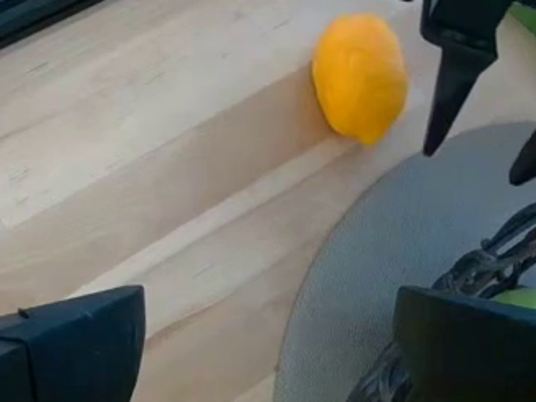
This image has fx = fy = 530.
estimated width of the yellow-orange fruit near x=360, y=77 (centimetres): 5.4
lens-to-yellow-orange fruit near x=360, y=77 distance (centimetres): 29.3
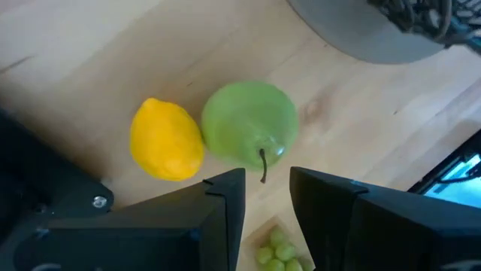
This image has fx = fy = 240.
estimated width of the yellow lemon near x=166, y=141 (centimetres): 5.4
lens-to-yellow lemon near x=166, y=141 distance (centimetres): 16.7
